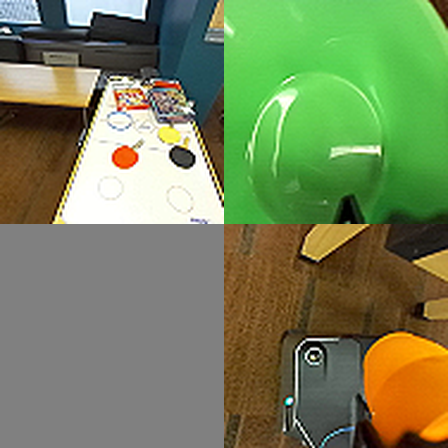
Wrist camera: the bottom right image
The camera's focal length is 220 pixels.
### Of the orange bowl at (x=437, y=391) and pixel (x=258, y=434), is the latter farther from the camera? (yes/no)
yes

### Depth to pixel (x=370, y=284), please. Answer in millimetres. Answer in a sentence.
Pixel (x=370, y=284) appears at a camera distance of 1073 millimetres.

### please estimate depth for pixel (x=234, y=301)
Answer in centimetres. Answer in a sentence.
The depth of pixel (x=234, y=301) is 83.6 centimetres.

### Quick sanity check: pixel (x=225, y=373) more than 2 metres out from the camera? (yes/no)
no

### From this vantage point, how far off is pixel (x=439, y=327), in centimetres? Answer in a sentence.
In this image, the depth of pixel (x=439, y=327) is roughly 126.2 centimetres.

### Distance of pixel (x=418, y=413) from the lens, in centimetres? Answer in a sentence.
The z-distance from the camera to pixel (x=418, y=413) is 10.9 centimetres.

